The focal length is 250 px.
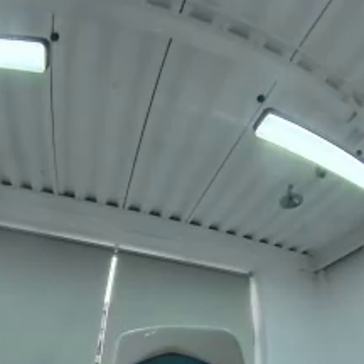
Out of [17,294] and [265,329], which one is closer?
[17,294]

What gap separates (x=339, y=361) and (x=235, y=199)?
105.84 inches

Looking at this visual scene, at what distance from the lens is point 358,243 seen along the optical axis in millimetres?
3024

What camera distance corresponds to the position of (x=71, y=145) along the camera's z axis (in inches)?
96.84

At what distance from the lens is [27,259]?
259.9cm

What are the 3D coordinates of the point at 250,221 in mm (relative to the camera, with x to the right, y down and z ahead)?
(868, 474, 3187)

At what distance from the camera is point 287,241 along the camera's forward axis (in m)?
3.479

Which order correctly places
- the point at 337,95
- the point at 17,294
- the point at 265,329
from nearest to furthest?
1. the point at 337,95
2. the point at 17,294
3. the point at 265,329

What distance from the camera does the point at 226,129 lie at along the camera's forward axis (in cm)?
229.8

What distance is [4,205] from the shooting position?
8.726 ft

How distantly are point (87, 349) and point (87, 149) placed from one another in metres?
2.067

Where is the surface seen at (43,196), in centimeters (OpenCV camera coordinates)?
(-163.8, 9.1, 287.6)

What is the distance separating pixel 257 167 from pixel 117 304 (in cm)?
212.6

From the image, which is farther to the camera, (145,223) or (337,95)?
(145,223)

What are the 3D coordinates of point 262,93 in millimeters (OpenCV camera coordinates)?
(611, -713, 2047)

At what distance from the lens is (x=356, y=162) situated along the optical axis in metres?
1.926

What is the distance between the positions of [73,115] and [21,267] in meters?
1.752

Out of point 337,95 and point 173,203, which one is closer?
point 337,95

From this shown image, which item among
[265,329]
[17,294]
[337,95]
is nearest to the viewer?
[337,95]

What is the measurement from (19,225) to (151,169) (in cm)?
171.6

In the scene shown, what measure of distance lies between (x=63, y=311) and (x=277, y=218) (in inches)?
109.45

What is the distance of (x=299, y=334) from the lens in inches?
113.63

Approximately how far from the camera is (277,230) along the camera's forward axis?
3.295 m
